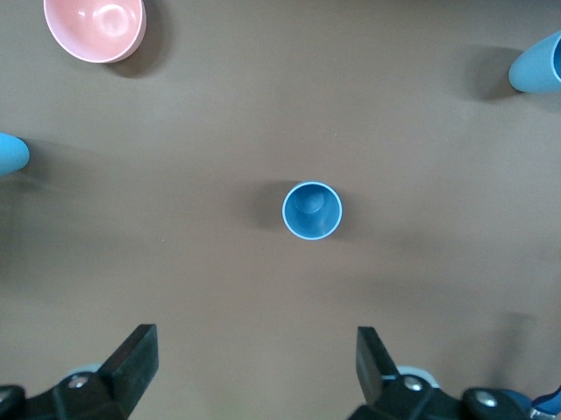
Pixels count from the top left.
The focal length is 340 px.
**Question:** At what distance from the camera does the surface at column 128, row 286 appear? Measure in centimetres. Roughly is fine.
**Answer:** ~60 cm.

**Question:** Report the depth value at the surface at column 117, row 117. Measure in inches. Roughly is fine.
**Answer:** ~21 in.

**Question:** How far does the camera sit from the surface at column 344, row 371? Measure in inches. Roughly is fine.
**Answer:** ~24 in.

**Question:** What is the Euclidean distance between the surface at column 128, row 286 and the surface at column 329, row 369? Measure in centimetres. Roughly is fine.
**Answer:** ~39 cm.

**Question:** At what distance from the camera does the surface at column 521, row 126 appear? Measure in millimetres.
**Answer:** ~519 mm.

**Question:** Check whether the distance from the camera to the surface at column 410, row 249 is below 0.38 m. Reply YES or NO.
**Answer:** NO.

